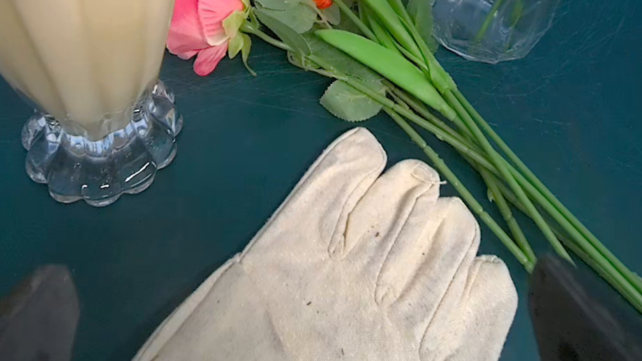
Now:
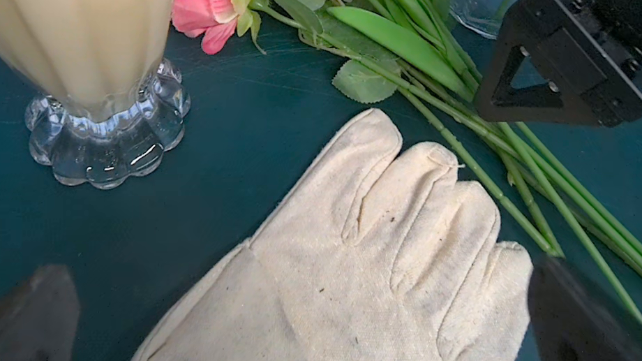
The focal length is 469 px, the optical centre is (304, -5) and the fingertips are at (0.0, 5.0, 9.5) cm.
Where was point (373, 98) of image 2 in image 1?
[359, 117]
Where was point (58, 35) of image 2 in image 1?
[62, 59]
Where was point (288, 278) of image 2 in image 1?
[276, 291]
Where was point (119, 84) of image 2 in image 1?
[116, 104]
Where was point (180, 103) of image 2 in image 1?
[173, 122]
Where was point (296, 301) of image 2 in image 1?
[284, 314]
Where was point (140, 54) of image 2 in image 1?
[137, 75]
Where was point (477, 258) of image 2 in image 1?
[458, 271]
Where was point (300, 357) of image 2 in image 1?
out of view
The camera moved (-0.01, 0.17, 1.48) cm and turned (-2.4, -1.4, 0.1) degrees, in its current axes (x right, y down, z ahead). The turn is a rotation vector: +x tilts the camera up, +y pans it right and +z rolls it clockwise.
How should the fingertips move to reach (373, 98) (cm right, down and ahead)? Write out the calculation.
In image 1: (359, 117)
Lens distortion: small
Without the rotation = (359, 117) rotated by (2.4, 1.4, -0.1) degrees = (370, 96)
Shift in x = 370 - 373 = -3 px, too small to triangulate
Estimated depth ≈ 30.8 cm
Right of the camera ≈ 4.5 cm
Down from the camera ≈ 6.3 cm
From the fingertips = (right, down, depth) - fingertips = (4.5, 6.3, 30.8) - (0.0, 5.0, 9.5) = (4.5, 1.3, 21.3) cm
Between the fingers? no
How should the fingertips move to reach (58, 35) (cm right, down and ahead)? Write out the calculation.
In image 1: (62, 59)
Lens distortion: small
Without the rotation = (62, 59) rotated by (2.4, 1.4, -0.1) degrees = (78, 39)
Shift in x = 78 - 58 = 20 px
Pixels from centre = 78 - 304 = -226 px
Depth = (focal length * move right - pixels from centre * move ahead) / shift = (469 * (-0.01) - (-226) * 1.48) / 20 = (-4.69 - (-334.48)) / 20 = 329.79 / 20 = 16.5 cm
Right of the camera = (x - centre x) * depth / focal length = (58 - 304) * 16.5 / 469 = -8.7 cm
Down from the camera = (y - centre y) * depth / focal length = (35 - (-5)) * 16.5 / 469 = 1.4 cm
From the fingertips = (right, down, depth) - fingertips = (-8.7, 1.4, 16.5) - (0.0, 5.0, 9.5) = (-8.7, -3.6, 7.0) cm
Between the fingers? no
